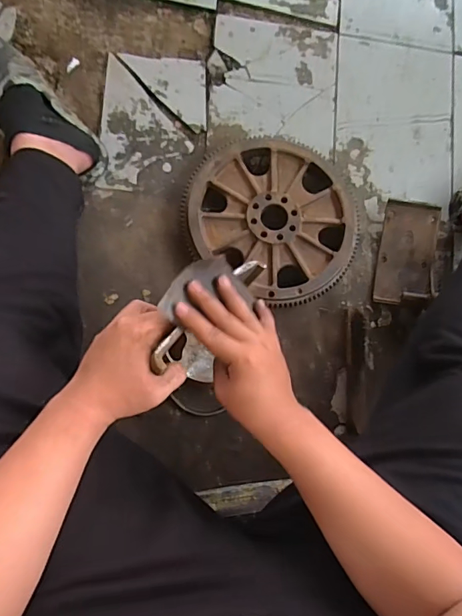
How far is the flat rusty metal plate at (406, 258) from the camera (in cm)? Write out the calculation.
Edges: (409, 202), (399, 304)
Physical size ≈ 20.1 cm
Size in pixels = √((409 − 399)² + (304 − 202)²) = 102 px
Focal length ≈ 450 px
Distance from the camera = focal length × physical size / size in pixels = 450 × 20.1 / 102 = 88.7 cm
